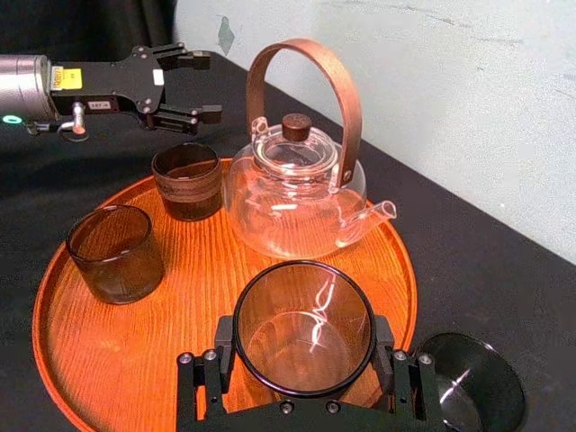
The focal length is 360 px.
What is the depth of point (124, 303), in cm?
30.2
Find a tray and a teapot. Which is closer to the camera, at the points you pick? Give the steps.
Tray: at (104, 355), depth ~ 26.9 cm
Teapot: at (294, 184), depth ~ 30.5 cm
Compare the depths: 26.9 < 30.5
Answer: tray
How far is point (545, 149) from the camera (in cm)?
34.4
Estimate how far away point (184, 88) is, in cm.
65.4
